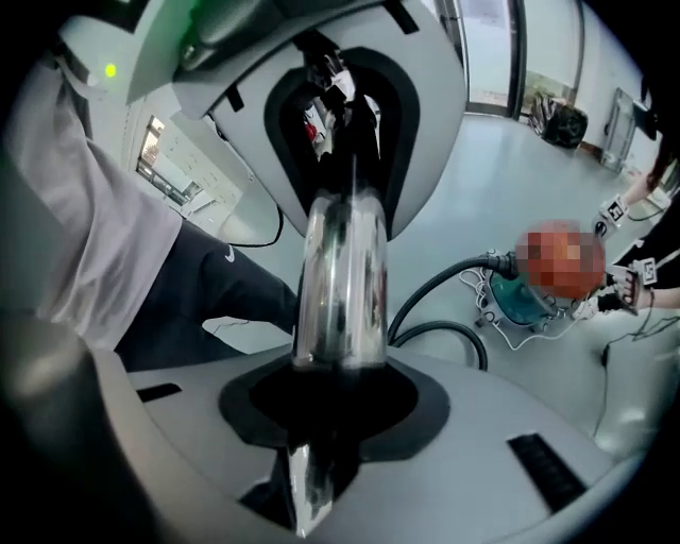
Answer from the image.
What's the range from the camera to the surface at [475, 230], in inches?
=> About 28.8 inches from the camera.
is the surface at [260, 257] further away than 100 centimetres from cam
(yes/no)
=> Yes.
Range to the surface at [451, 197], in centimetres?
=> 87.2 centimetres, roughly.
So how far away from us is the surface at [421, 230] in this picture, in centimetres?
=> It's about 86.4 centimetres away.
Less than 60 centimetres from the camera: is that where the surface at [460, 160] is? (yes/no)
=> No.
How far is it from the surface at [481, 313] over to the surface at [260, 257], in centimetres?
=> It comes to 152.8 centimetres.
